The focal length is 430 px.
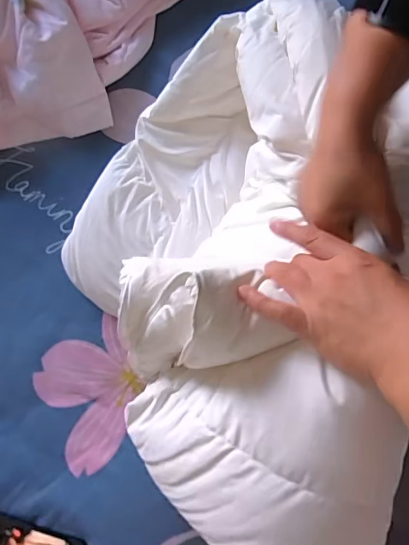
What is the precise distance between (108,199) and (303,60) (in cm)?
34.1

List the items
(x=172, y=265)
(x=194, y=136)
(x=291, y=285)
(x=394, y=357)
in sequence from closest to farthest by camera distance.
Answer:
1. (x=394, y=357)
2. (x=291, y=285)
3. (x=172, y=265)
4. (x=194, y=136)

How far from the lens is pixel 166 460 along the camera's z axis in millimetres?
385

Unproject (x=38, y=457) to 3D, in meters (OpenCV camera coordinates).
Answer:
(-0.230, 0.244, 0.711)

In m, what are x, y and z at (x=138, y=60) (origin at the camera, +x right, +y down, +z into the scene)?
(-0.112, -0.366, 0.683)

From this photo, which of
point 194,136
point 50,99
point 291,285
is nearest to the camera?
point 291,285

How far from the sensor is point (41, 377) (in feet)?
2.343

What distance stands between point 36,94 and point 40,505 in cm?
58.8

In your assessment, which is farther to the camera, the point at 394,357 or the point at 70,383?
the point at 70,383

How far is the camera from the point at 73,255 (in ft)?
2.097

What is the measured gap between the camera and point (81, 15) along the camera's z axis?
0.666m

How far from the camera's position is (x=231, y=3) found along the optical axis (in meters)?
0.683

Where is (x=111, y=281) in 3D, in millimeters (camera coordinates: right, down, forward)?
(-125, 1, 624)

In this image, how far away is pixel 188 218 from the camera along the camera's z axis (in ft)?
1.962

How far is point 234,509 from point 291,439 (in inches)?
2.57

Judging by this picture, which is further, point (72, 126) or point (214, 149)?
point (72, 126)

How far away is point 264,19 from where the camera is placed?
452 mm

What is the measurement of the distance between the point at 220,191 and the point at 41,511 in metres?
0.497

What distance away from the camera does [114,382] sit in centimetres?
70.2

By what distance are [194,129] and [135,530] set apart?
535 mm

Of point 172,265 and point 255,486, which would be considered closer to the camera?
point 255,486

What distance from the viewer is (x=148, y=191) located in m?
0.605
